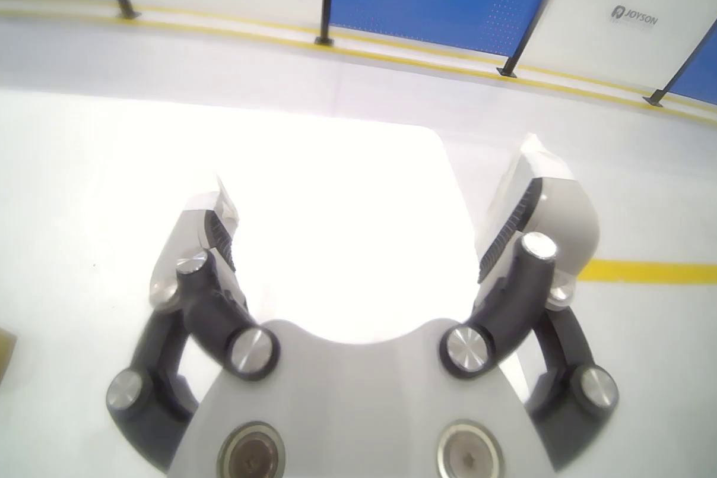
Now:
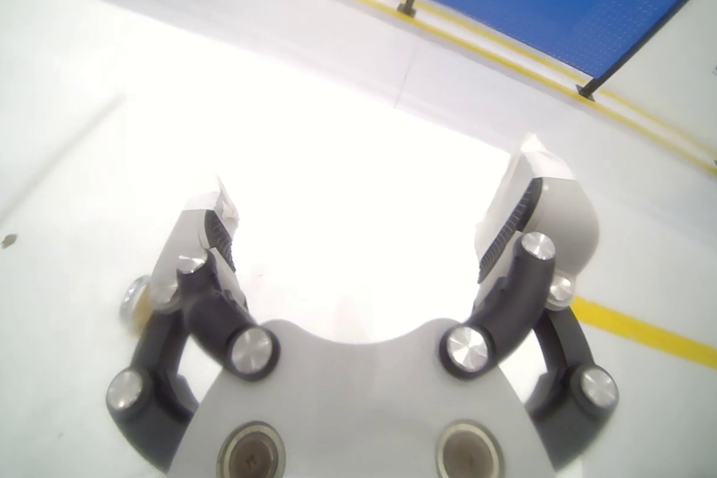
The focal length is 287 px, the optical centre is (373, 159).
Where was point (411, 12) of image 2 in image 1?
[328, 42]
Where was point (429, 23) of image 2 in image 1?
[348, 48]
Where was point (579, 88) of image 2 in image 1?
[500, 70]
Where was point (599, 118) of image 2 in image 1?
[527, 91]
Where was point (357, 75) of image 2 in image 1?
[287, 111]
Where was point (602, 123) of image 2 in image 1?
[530, 94]
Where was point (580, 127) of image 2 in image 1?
[512, 103]
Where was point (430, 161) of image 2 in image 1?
[317, 149]
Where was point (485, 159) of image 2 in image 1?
[378, 134]
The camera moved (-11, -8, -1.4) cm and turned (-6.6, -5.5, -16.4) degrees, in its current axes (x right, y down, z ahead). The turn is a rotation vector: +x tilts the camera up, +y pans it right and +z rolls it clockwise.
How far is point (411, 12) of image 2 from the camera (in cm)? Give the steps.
In image 1: (328, 42)
Lens distortion: small
Without the rotation = (328, 42) rotated by (6.6, 5.5, 16.4) degrees = (395, -2)
Parallax in x = 395 - 411 = -16 px
Pixels from centre = 395 - 373 = 22 px
Depth = (focal length * move right - pixels from centre * move ahead) / parallax = (287 * (-11) - 22 * (-1.4)) / (-16) = (-3157 - (-30.8)) / (-16) = -3126.2 / (-16) = 195.4 cm
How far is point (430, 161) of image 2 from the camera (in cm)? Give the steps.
In image 1: (317, 149)
Lens distortion: small
Without the rotation = (317, 149) rotated by (6.6, 5.5, 16.4) degrees = (354, 105)
Parallax in x = 354 - 430 = -76 px
Pixels from centre = 354 - 373 = -19 px
Depth = (focal length * move right - pixels from centre * move ahead) / parallax = (287 * (-11) - (-19) * (-1.4)) / (-76) = (-3157 - 26.6) / (-76) = -3183.6 / (-76) = 41.9 cm
